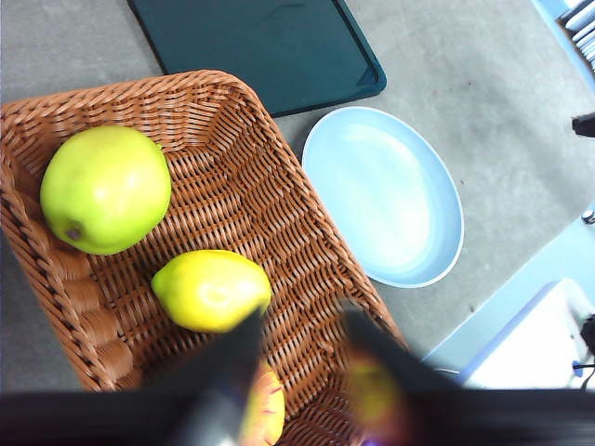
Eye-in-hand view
To grab the lemon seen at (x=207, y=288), should the operator jog the gripper to the right or left, as seen in the camera image?
left
Were the wrist camera rolled upside down about its lens axis, would the lemon show up to the left or right of the green apple?
left
If the green apple slid straight away from the gripper, which way would it move across this image, right or left?
left
